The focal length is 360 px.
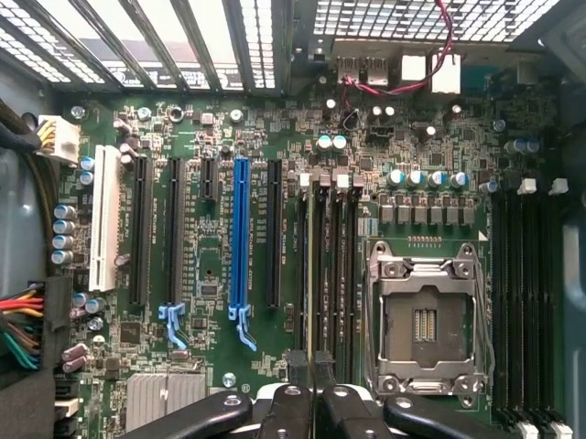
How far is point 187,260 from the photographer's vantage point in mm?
225

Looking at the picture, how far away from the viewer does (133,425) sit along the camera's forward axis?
0.209 metres

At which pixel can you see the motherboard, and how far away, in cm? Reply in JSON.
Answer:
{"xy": [206, 247], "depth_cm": 22.6}

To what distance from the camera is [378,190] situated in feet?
0.757

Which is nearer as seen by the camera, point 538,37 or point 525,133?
point 538,37

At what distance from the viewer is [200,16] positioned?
151mm

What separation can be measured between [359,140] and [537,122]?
121 millimetres

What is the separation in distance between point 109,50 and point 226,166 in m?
0.087

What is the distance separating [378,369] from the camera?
0.726 ft

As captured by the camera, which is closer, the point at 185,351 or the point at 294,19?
the point at 294,19

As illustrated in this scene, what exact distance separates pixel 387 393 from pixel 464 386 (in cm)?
4.8

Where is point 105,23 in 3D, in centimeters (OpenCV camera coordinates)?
(-8.3, -8.9, 15.8)

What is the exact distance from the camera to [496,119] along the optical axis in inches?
9.29

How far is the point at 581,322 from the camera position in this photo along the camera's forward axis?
0.218 metres

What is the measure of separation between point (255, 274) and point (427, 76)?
15.5 cm

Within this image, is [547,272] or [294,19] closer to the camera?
[294,19]

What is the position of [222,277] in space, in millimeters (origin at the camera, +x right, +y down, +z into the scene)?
(-43, 34, 225)

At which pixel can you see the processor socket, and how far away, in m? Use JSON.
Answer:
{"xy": [426, 320], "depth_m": 0.225}

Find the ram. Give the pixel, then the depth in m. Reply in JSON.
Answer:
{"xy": [309, 266], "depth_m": 0.223}

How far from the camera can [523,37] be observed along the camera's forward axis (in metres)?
0.195
